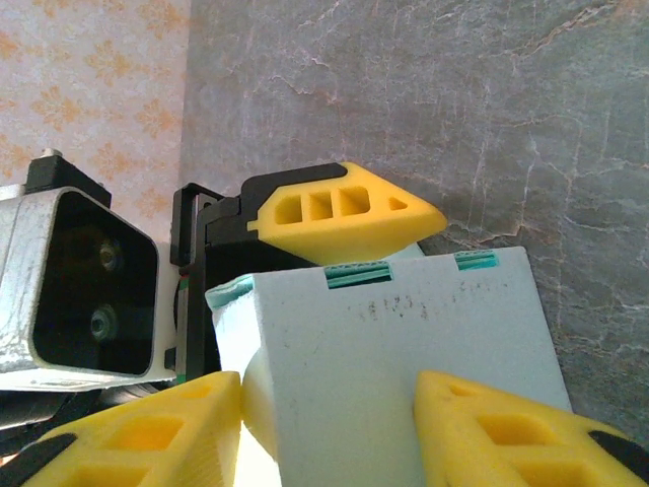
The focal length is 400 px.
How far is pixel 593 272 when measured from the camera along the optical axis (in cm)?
11.9

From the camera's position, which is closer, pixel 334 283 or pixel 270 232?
pixel 334 283

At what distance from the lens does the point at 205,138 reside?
48.4 centimetres

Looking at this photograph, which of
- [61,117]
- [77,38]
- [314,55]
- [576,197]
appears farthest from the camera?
[61,117]

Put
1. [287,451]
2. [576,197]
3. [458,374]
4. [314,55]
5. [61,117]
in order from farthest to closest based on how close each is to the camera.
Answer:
[61,117] → [314,55] → [576,197] → [458,374] → [287,451]

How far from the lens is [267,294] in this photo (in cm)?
8.4

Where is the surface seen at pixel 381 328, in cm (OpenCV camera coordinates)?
(1.2, 2.0, 9.2)

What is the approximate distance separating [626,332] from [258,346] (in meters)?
0.10

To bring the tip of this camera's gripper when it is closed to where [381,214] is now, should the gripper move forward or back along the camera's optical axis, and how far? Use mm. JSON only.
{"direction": "forward", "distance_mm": 36}

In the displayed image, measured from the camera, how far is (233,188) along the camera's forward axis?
403 millimetres

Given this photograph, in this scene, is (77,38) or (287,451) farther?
(77,38)

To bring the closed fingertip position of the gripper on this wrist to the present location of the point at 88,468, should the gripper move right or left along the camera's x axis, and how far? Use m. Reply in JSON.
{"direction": "left", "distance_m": 0.036}

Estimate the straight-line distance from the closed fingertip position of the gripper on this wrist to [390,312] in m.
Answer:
0.02

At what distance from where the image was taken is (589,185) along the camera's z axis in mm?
119

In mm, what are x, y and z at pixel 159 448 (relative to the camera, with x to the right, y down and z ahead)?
(-31, 38, 72)

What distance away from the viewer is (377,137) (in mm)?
204

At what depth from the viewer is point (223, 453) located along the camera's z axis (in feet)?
0.25

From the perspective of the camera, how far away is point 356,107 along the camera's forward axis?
0.22m

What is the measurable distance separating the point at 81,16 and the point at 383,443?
0.61m

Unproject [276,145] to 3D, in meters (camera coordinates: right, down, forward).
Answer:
(-0.041, -0.074, 0.310)

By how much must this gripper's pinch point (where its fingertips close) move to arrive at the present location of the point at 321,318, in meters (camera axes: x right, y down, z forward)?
(-0.002, -0.018, -0.006)

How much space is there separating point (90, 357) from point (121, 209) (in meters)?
0.62

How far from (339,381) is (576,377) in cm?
8.8

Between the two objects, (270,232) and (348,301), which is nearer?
(348,301)

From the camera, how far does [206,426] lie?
0.223 ft

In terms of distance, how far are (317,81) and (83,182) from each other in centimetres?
17.4
